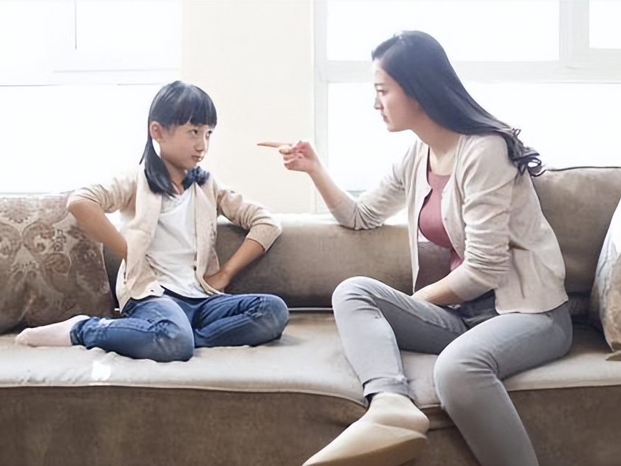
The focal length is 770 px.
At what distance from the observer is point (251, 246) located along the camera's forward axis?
2.04 meters

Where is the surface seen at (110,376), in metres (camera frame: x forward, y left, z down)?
(1.52, 0.39, 0.28)

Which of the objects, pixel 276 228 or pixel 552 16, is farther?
pixel 552 16

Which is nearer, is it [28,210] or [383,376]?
[383,376]

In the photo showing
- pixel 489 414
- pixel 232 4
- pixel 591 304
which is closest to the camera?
pixel 489 414

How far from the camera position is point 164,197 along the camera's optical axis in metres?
2.01

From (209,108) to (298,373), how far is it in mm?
799

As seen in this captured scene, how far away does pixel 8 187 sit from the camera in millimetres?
2872

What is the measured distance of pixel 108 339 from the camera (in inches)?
68.1

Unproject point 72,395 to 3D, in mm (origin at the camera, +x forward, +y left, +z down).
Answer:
(1500, 462, 316)

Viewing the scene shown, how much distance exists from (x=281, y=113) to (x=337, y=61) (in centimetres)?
31

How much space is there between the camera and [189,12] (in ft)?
8.20

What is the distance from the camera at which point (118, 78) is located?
2.75 metres

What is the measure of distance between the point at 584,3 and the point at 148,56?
1.53 m

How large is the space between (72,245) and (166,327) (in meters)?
0.47

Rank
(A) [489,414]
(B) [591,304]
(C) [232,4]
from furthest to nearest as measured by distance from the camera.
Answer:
(C) [232,4] > (B) [591,304] > (A) [489,414]

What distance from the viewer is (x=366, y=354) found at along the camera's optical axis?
1.56m

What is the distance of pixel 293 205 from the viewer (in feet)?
8.38

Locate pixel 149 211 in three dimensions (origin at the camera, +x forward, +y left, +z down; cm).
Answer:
(197, 41, -6)

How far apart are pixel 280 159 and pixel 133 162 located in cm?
61

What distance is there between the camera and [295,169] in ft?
6.96

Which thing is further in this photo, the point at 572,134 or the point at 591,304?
the point at 572,134

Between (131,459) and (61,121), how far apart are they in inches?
66.7
